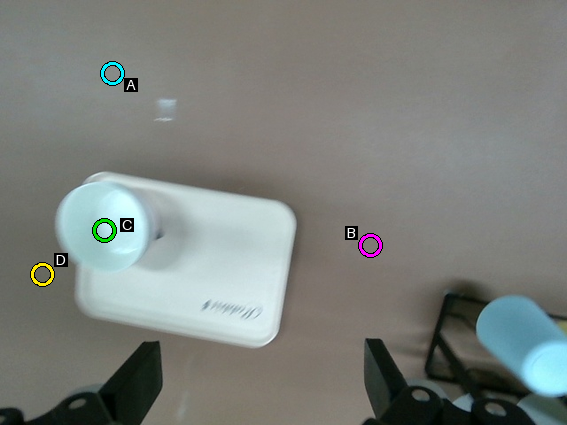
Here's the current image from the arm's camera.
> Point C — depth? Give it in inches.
19.1
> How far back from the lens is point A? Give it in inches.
18.3
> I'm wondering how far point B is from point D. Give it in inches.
19.7
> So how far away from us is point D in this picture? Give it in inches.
20.7
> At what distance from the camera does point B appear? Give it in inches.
19.0
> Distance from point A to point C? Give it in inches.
8.5
